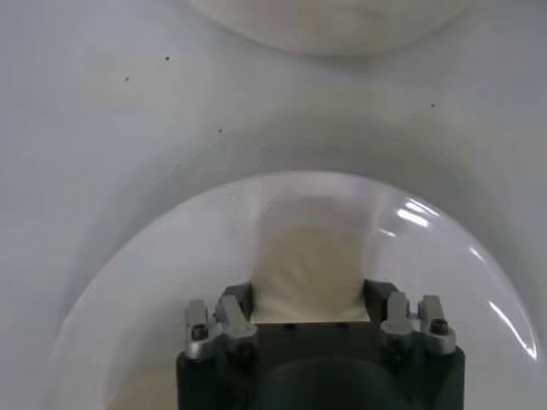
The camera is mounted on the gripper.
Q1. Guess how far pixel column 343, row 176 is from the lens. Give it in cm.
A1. about 22.6 centimeters

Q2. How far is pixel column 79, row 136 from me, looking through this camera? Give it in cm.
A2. about 25.0 centimeters

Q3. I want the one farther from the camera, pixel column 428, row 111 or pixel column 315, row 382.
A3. pixel column 428, row 111

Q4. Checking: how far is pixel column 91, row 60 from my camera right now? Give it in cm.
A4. about 25.4 centimeters

